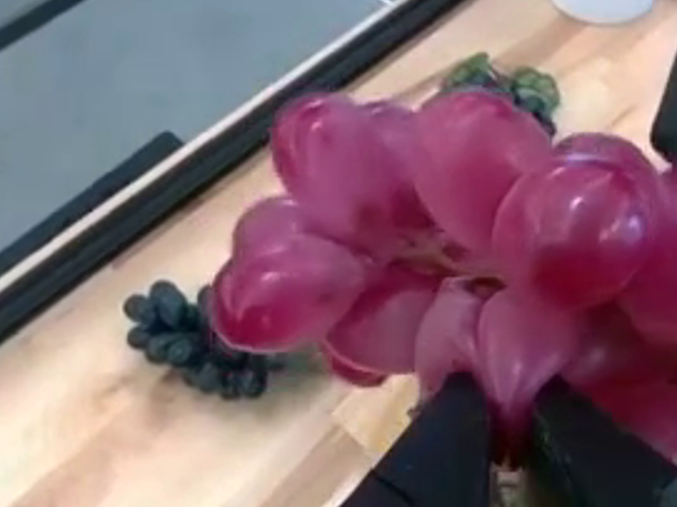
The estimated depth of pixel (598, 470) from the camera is 7.2 centimeters.
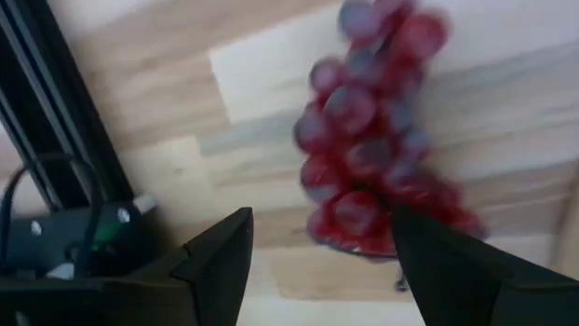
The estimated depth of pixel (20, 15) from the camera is 20.0 centimeters.
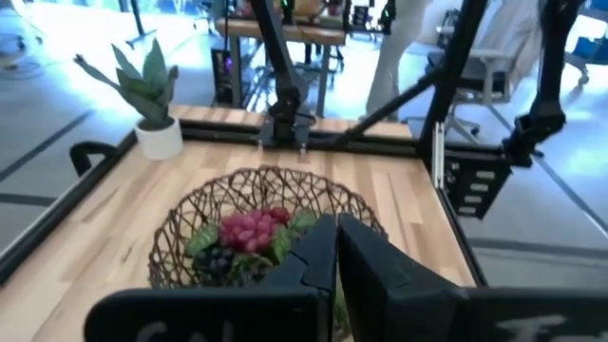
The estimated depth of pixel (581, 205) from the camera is 200.3 centimeters.
